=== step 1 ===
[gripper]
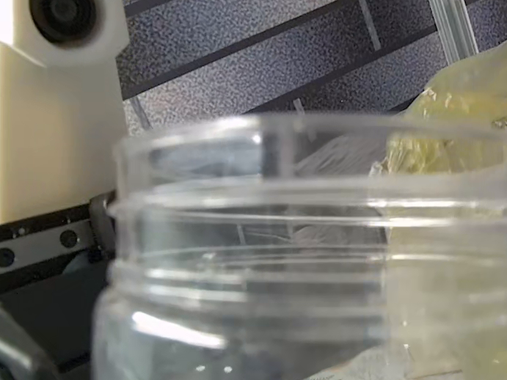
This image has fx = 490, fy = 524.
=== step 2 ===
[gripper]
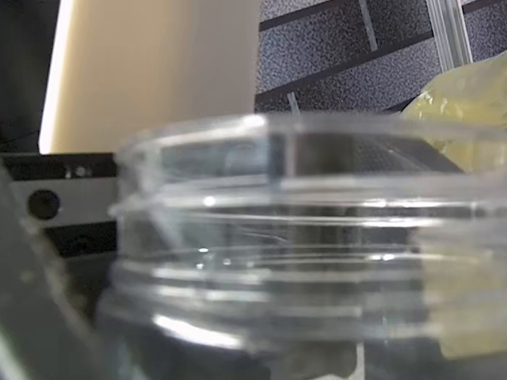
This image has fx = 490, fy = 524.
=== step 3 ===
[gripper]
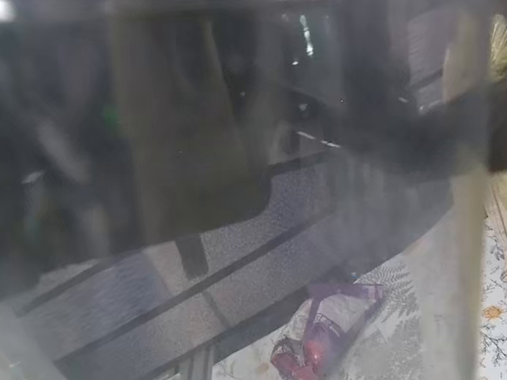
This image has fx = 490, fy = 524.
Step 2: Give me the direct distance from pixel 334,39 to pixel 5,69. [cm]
61.9

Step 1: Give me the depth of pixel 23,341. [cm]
11.0

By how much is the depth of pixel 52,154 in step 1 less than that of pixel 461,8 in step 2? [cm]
56.7

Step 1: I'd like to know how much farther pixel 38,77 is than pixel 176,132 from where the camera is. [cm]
9.8

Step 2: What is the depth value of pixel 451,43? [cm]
75.8

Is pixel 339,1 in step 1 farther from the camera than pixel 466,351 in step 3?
Yes

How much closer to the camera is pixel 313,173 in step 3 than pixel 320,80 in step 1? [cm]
67.3

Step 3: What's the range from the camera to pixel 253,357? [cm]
6.1

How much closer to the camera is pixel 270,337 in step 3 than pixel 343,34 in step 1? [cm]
66.9

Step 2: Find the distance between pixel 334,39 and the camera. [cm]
73.2

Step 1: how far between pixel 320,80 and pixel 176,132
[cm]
68.3

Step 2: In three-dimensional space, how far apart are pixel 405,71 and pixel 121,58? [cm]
71.6

